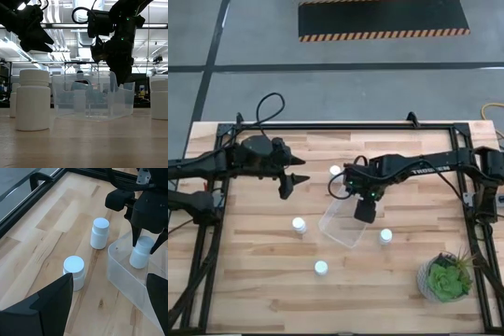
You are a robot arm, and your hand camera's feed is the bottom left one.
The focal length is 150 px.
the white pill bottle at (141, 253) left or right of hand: right
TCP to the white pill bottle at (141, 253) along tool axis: 22 centimetres
